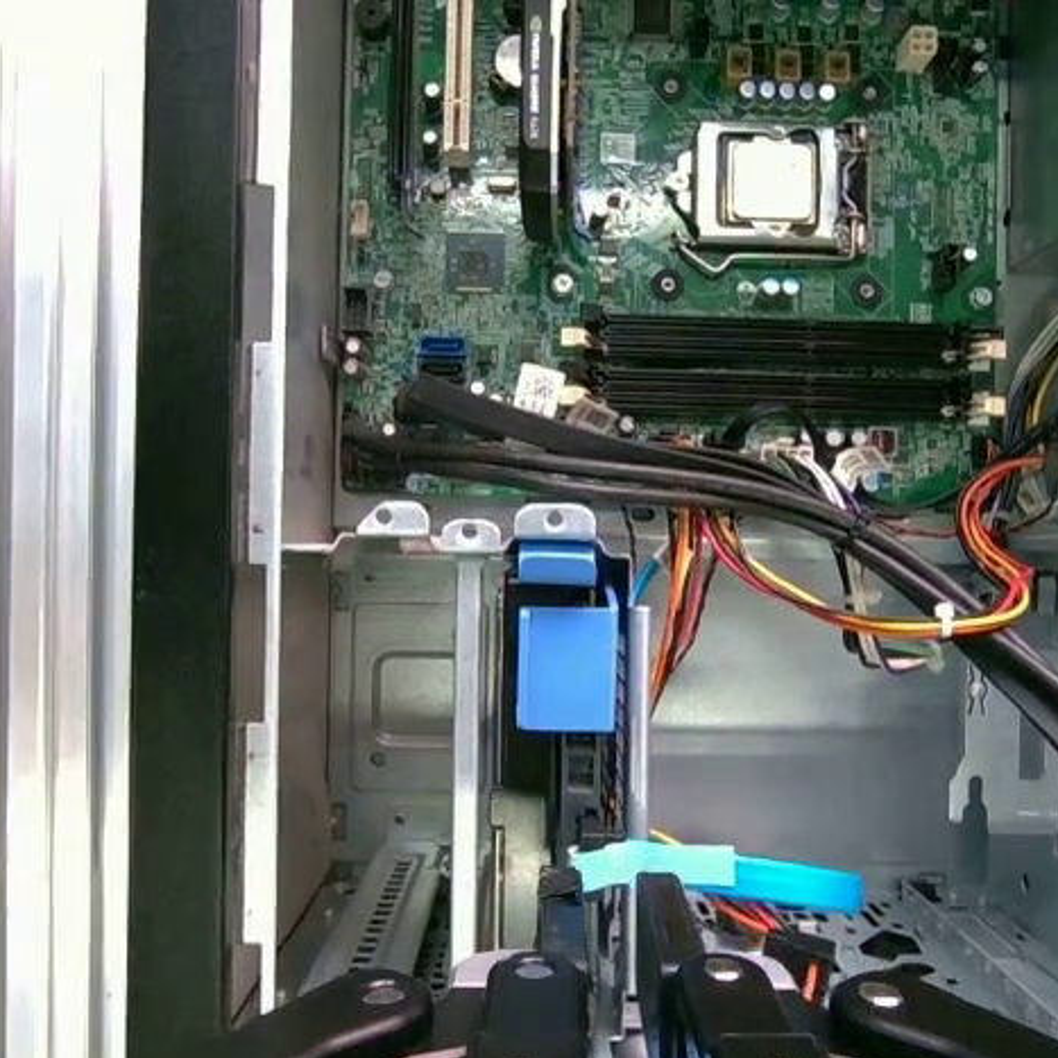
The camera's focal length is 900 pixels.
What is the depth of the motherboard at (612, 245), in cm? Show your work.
True size: about 24.6 cm
Endpoints: (342, 241), (997, 251)
Size in the image = sqrt((997 - 342)^2 + (251 - 241)^2) = 655 px
Distance = focal length * true size / size in the image = 900 * 24.6 / 655 = 33.8 cm
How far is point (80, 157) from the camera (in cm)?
34.3
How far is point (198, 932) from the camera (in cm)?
17.1
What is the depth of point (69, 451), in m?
0.342
